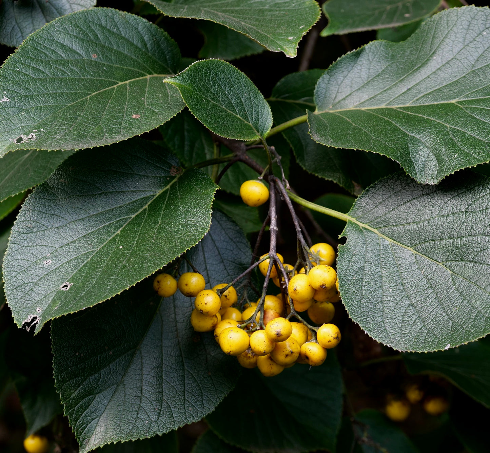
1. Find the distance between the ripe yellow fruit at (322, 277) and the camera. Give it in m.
Its depth is about 0.18 meters.
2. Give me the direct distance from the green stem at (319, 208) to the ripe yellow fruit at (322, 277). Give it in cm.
They're about 3 centimeters apart.
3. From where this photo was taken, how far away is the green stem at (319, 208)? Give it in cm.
That's 21 centimeters.
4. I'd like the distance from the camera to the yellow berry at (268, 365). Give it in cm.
It's 19 centimeters away.
